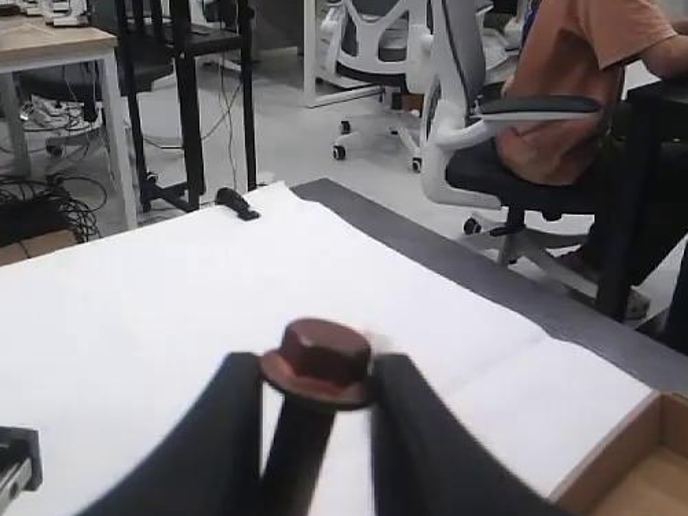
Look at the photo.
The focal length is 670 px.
[request] What depth does the camera see the spot at pixel (81, 68) at?
[reply] Roughly 8.3 feet.
[request] I want to know how far the spot at pixel (81, 68) is from the spot at pixel (676, 347).
[reply] Roughly 7.2 feet.
[request] Camera-wise, the spot at pixel (245, 369) or the spot at pixel (160, 458), which is closer?
[reply] The spot at pixel (160, 458).
[request] What's the depth to the spot at pixel (676, 347)?
[reply] Roughly 5.7 feet.
[request] Tell me the distance between the camera and the spot at pixel (277, 152).
[reply] Roughly 10.2 feet.
